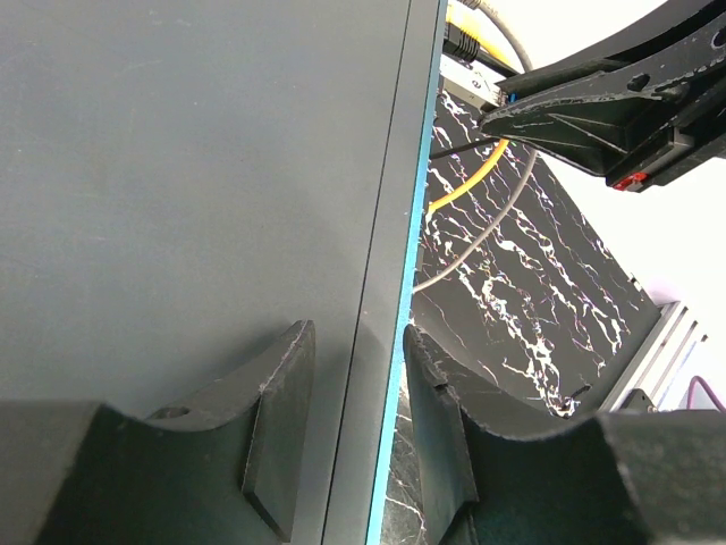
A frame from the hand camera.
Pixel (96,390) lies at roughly 13.1 centimetres from the camera.
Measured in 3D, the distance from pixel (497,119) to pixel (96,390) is 22.9 centimetres.
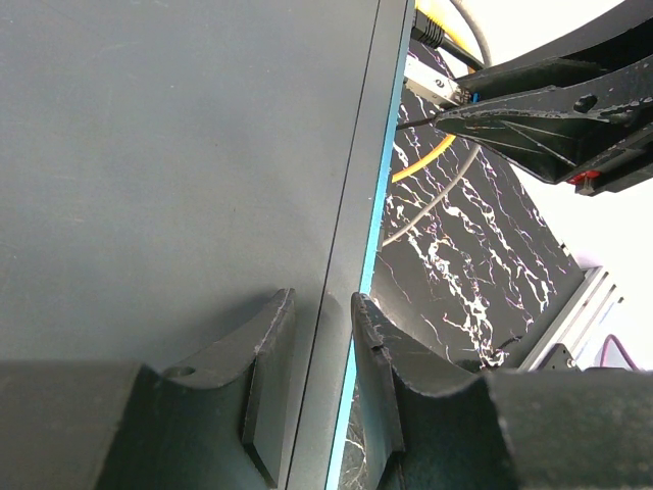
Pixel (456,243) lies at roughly 62.2 centimetres from the camera.
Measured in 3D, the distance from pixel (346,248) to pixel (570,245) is 74.6 centimetres.
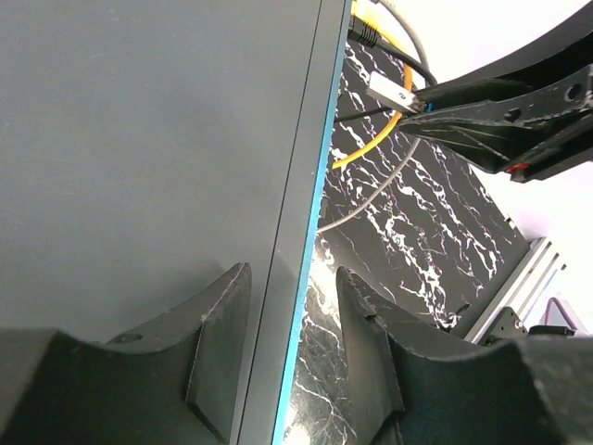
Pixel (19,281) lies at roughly 13.4 centimetres from the camera.
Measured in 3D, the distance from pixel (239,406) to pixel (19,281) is 10.1 centimetres.
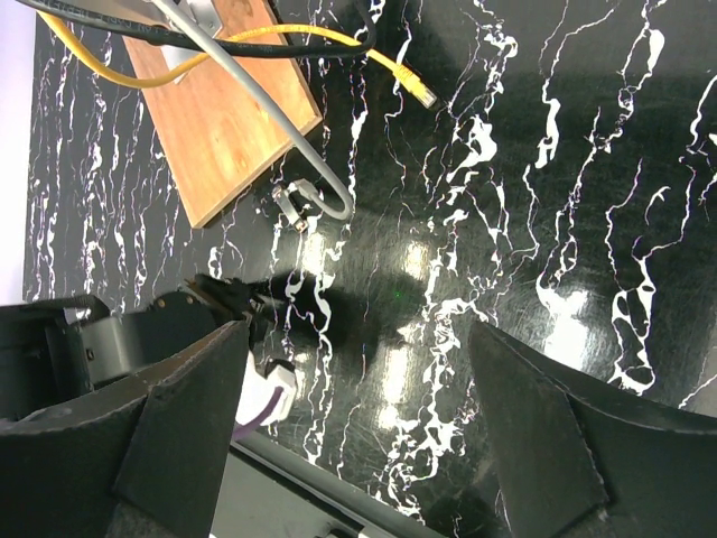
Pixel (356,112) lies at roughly 42.8 centimetres from the camera.
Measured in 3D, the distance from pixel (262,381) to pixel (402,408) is 13.7 centimetres.
